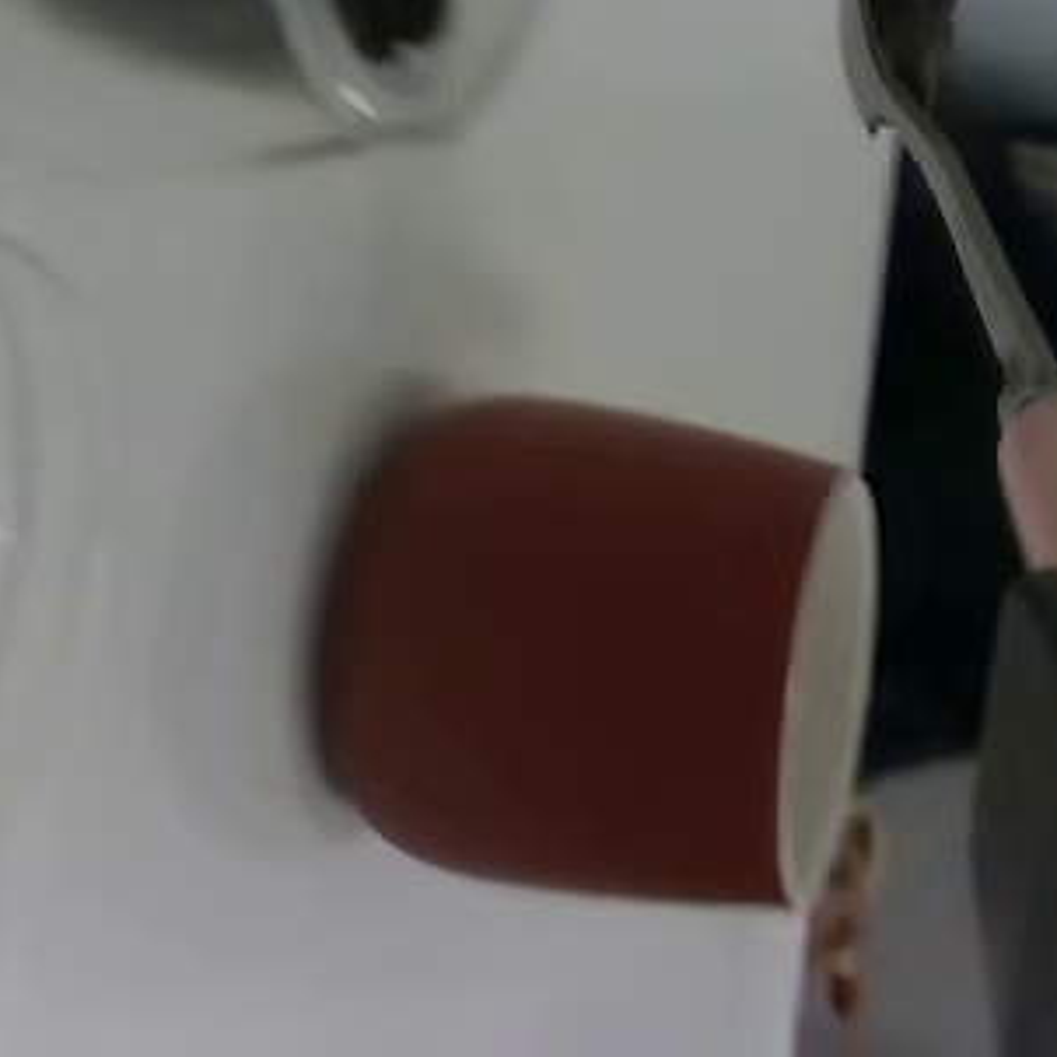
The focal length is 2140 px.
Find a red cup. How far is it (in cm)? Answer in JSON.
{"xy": [596, 638], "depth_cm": 36.7}
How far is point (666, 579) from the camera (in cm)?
36.9
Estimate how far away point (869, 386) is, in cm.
93.4
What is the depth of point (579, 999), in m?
0.57
